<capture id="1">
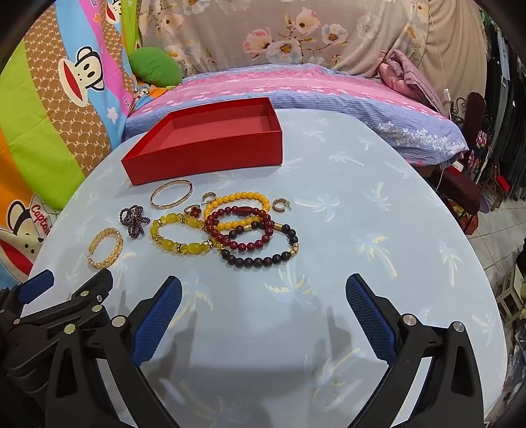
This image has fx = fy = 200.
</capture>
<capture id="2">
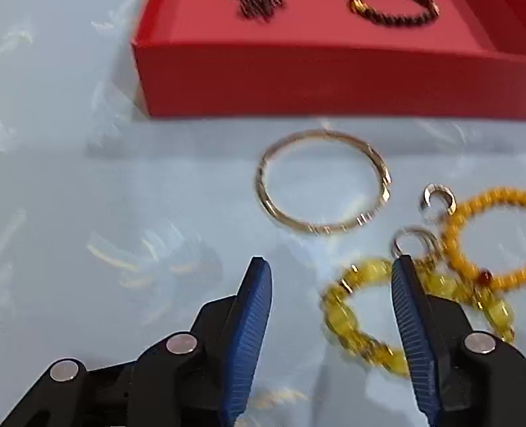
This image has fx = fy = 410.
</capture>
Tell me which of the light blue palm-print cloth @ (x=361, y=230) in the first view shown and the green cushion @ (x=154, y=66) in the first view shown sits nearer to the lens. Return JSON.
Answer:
{"answer": "light blue palm-print cloth"}
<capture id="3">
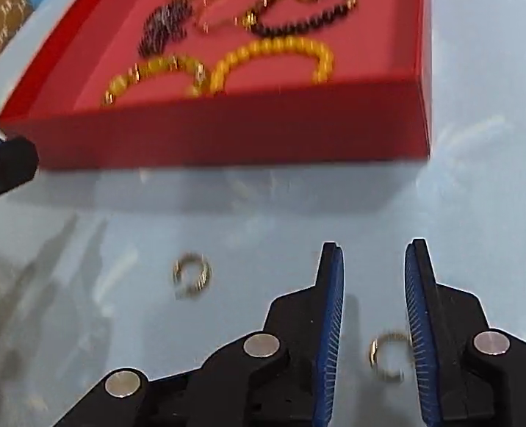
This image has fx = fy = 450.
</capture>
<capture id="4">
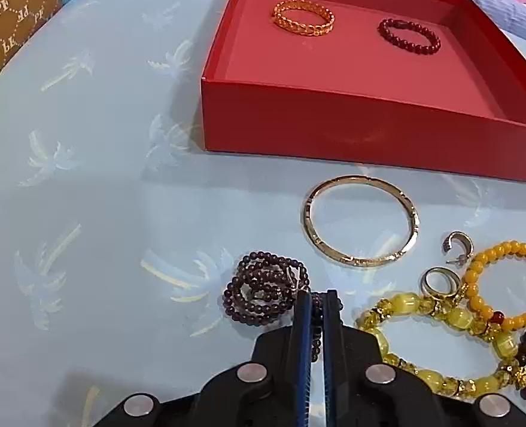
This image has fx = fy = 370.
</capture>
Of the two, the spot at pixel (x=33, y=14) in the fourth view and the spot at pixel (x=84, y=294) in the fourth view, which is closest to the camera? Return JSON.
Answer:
{"answer": "spot at pixel (x=84, y=294) in the fourth view"}
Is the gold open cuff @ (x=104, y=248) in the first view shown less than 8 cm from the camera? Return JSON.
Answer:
{"answer": false}
